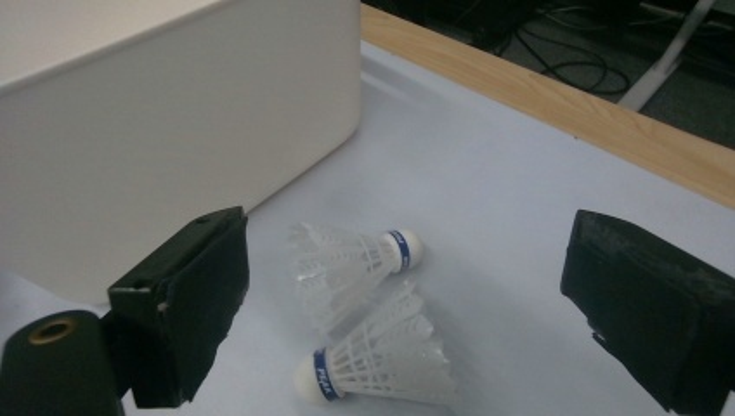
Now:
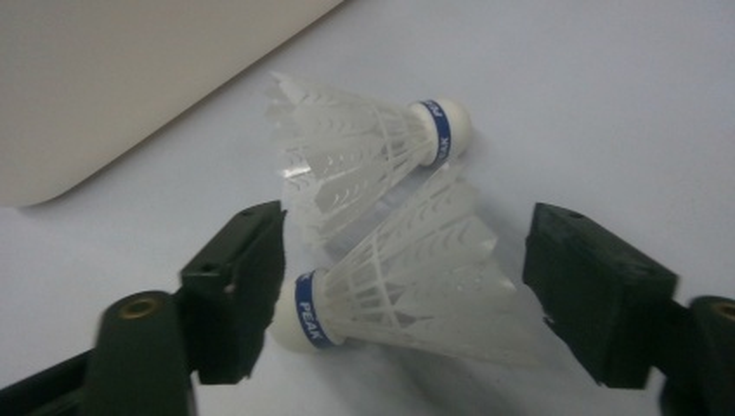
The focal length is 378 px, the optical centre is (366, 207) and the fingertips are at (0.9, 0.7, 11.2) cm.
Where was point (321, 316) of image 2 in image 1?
[331, 378]
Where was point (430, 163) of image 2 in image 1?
[398, 272]
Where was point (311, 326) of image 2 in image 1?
[325, 385]
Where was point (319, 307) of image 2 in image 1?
[330, 372]
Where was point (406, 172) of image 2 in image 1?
[382, 278]
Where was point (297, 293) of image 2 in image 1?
[315, 363]
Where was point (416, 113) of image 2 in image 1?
[387, 240]
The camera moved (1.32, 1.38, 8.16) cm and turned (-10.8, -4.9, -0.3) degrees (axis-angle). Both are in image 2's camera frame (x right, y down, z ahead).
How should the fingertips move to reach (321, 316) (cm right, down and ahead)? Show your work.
In image 1: (331, 378)
Lens distortion: small
With the camera's turn undone = (331, 378) rotated by (10.8, 4.9, 0.3) degrees = (364, 297)
Parallax in x = 364 - 321 = 43 px
Pixels from centre = 364 - 366 = -2 px
Depth = (focal length · move right - pixels from centre · move ahead) / parallax = (378 · 1.32 - (-2) · 8.16) / 43 = (498.96 - (-16.32)) / 43 = 515.28 / 43 = 12.0 cm
Right of the camera = (x - centre x) · depth / focal length = (321 - 366) · 12.0 / 378 = -1.4 cm
Down from the camera = (y - centre y) · depth / focal length = (316 - 207) · 12.0 / 378 = 3.5 cm
From the fingertips = (right, down, depth) - fingertips = (-1.4, 3.5, 12.0) - (0.9, 0.7, 11.2) = (-2.3, 2.8, 0.8) cm
Between the fingers? no
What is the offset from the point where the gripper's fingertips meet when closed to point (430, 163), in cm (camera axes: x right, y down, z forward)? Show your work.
In image 1: (398, 272)
Lens distortion: small
With the camera's turn undone = (398, 272) rotated by (10.8, 4.9, 0.3) degrees = (430, 201)
Parallax in y = 201 - 163 = 38 px
Pixels from centre = 201 - 207 = -6 px
Depth = (focal length · move down - pixels from centre · move ahead) / parallax = (378 · 1.38 - (-6) · 8.16) / 38 = (521.64 - (-48.96)) / 38 = 570.6 / 38 = 15.0 cm
Right of the camera = (x - centre x) · depth / focal length = (430 - 366) · 15.0 / 378 = 2.5 cm
Down from the camera = (y - centre y) · depth / focal length = (163 - 207) · 15.0 / 378 = -1.7 cm
From the fingertips = (right, down, depth) - fingertips = (2.5, -1.7, 15.0) - (0.9, 0.7, 11.2) = (1.6, -2.4, 3.8) cm
Between the fingers? no
